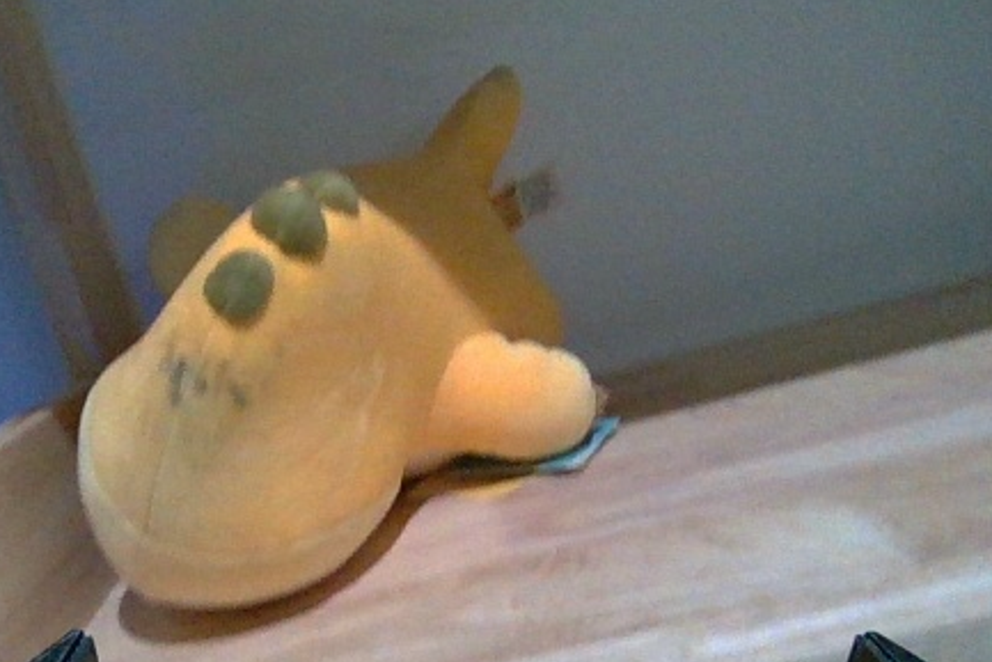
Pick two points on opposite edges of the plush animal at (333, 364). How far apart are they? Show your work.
True span ≈ 10.4 cm
Edge pixels: (256, 200), (396, 499)
Span in the image = √((396 - 256)² + (499 - 200)²) = 330 px
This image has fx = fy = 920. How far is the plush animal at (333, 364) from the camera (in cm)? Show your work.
Distance = focal length · true span / span in the image = 920 · 10.4 / 330 = 29.0 cm
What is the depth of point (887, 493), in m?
0.259
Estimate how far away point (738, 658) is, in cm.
20.0
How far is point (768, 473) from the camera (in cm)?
29.3
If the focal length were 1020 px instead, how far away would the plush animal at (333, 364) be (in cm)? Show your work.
Distance = focal length · true span / span in the image = 1020 · 10.4 / 330 = 32.1 cm
